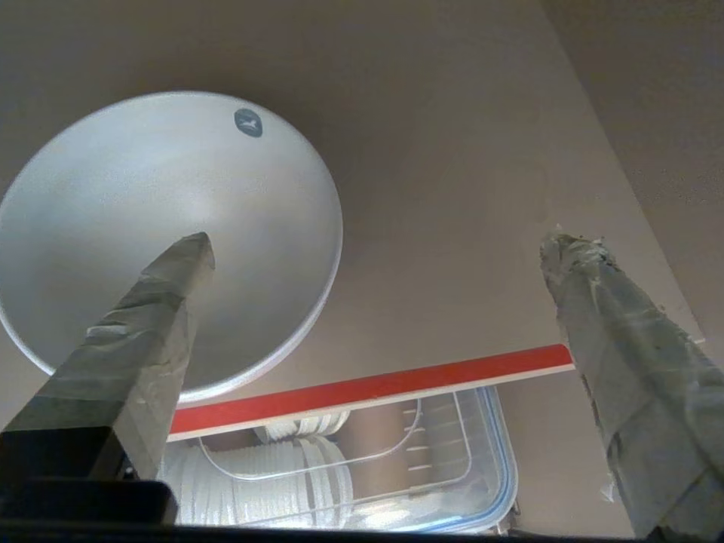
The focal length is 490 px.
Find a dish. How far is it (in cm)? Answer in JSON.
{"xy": [160, 189], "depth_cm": 22.1}
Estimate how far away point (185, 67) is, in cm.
28.6
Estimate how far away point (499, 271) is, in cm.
23.4
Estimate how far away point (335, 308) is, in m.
0.224
